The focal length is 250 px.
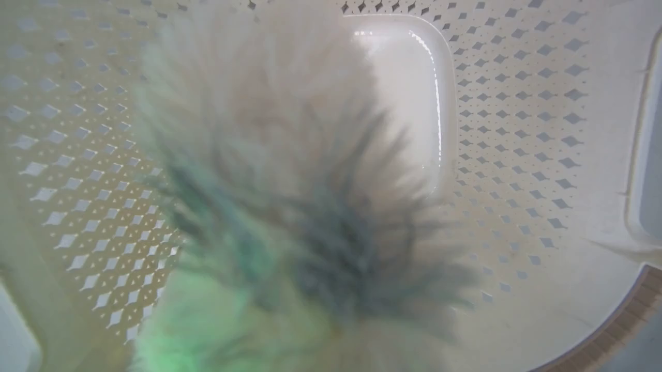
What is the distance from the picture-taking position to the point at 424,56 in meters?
0.207

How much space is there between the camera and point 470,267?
17.9 cm

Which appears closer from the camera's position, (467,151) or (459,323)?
(459,323)

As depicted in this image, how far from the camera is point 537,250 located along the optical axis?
0.154 meters

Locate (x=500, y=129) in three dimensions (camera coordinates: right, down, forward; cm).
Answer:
(12.8, -3.6, 18.1)

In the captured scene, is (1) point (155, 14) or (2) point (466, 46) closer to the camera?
(1) point (155, 14)

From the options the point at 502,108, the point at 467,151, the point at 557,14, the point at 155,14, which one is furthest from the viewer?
the point at 467,151

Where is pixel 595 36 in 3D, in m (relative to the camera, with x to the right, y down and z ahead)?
(0.130, -0.069, 0.111)

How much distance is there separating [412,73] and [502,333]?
19.4 centimetres

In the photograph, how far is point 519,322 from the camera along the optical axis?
13.6 centimetres

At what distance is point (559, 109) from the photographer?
0.136m

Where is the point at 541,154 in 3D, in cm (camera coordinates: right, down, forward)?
(13.5, -1.6, 15.2)

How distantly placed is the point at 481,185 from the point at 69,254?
26.9 centimetres

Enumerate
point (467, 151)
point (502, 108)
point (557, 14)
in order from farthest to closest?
point (467, 151)
point (502, 108)
point (557, 14)

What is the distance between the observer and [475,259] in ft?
0.595

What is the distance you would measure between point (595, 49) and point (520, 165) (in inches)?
3.02

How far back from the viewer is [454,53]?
198mm

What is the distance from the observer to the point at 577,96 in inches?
4.95

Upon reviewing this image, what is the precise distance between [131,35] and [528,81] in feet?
0.793

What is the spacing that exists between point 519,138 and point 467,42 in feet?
0.262

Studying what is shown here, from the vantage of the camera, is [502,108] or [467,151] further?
[467,151]

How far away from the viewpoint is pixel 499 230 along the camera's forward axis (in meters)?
0.180

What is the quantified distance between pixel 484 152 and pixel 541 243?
0.077 meters
